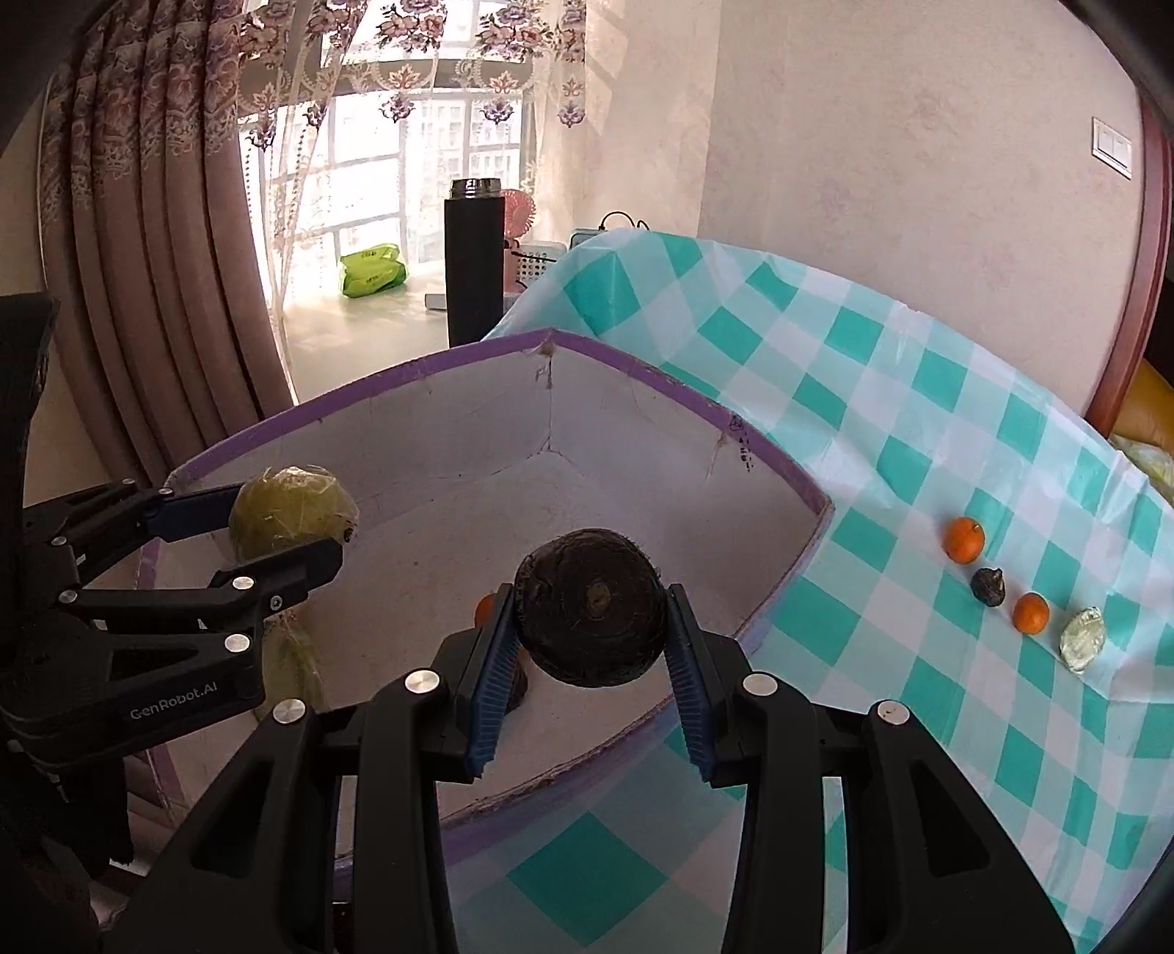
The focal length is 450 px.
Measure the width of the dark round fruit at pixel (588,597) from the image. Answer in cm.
About 3.8 cm.
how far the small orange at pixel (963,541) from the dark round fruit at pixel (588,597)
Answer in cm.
About 40.0 cm.
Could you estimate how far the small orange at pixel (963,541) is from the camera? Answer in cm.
About 31.0 cm.
